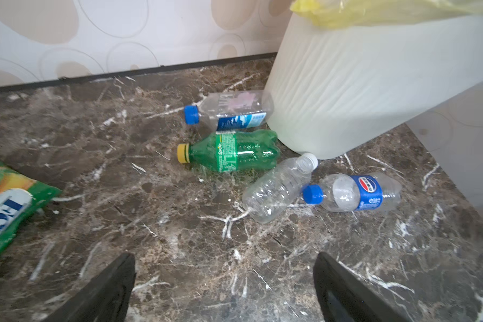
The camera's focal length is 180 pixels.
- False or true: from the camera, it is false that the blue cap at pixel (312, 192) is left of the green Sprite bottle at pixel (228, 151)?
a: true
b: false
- a
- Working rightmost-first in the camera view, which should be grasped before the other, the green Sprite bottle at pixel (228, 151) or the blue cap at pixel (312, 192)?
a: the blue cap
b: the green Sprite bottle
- a
